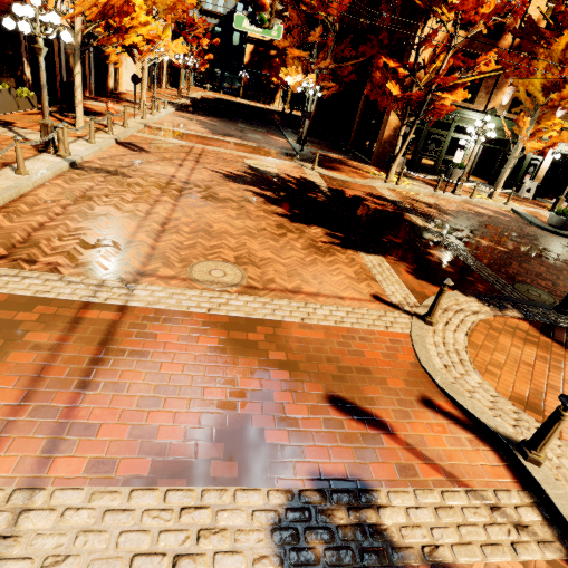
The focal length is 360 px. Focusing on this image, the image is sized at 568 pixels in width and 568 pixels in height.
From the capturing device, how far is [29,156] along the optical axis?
9414 mm

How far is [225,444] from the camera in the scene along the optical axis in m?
3.55

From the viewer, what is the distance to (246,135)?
69.8 feet

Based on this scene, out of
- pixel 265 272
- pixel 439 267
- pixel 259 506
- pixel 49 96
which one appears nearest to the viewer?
pixel 259 506

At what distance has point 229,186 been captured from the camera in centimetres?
1113

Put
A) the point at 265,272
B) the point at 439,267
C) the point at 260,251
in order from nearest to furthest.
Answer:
the point at 265,272, the point at 260,251, the point at 439,267

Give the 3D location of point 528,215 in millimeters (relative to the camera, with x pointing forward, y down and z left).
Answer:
(16328, -3204, -11394)

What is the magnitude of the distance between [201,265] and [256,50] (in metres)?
53.7

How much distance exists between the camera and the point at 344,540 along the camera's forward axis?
3.03 metres

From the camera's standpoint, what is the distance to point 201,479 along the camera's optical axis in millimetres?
3222

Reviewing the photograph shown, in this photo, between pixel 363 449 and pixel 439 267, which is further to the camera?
pixel 439 267

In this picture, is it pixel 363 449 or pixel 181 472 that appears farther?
pixel 363 449

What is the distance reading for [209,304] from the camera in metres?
5.49

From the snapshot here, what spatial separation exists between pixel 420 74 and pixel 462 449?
63.2ft

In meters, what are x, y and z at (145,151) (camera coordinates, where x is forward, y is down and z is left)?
(12.95, -4.90, 5.08)

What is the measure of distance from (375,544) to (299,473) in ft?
2.66

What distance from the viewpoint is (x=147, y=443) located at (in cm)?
340

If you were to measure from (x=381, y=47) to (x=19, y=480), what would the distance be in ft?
60.3

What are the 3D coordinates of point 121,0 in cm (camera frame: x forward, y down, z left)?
(1074, -885, 507)

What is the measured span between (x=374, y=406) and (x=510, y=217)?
51.0ft

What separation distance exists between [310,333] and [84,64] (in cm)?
2402

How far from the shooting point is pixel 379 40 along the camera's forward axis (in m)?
15.4

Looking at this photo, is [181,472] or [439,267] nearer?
[181,472]
